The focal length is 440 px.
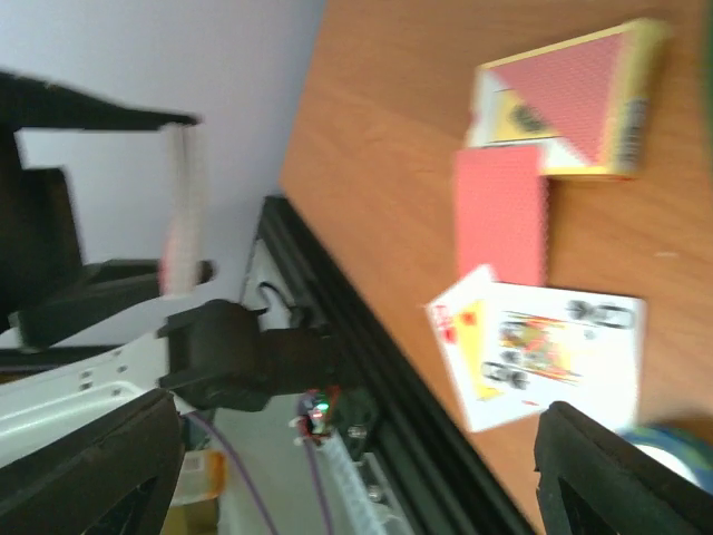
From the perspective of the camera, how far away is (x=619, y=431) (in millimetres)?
197

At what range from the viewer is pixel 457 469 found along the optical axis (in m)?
0.289

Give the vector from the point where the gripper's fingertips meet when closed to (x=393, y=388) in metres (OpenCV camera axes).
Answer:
(0.029, 0.065, 0.259)

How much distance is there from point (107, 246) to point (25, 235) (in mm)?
447

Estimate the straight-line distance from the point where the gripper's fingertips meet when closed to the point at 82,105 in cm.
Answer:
15.6

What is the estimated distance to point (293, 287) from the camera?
530mm

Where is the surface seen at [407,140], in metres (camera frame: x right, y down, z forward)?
(0.040, -0.101, 0.351)

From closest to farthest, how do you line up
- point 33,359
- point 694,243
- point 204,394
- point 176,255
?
point 176,255 → point 694,243 → point 204,394 → point 33,359

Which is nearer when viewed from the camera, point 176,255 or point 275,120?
point 176,255

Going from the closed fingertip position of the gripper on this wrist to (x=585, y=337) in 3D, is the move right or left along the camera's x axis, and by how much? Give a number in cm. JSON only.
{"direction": "right", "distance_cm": 11.2}

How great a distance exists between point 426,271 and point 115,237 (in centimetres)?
46.2

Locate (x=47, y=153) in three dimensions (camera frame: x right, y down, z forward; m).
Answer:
(-0.359, -0.132, 0.500)

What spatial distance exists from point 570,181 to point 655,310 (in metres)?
0.076

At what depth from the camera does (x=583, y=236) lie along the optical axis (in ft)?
0.718

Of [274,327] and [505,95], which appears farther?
[274,327]

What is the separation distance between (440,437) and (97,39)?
0.524 metres

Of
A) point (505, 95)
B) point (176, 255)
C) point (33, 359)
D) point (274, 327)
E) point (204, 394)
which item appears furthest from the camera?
point (33, 359)

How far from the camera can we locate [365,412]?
0.366 metres

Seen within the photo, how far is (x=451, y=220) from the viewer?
302 mm

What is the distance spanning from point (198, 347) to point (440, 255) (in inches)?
7.96

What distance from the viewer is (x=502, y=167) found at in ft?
0.786

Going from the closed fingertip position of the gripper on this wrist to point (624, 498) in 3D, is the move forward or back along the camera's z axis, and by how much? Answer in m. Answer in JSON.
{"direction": "back", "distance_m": 0.031}

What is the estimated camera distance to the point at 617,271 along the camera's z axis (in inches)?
8.00

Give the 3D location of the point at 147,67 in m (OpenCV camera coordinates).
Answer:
(-0.241, -0.229, 0.498)

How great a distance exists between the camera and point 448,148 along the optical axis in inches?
12.17

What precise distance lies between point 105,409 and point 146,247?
1.059ft

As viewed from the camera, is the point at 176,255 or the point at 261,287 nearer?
the point at 176,255
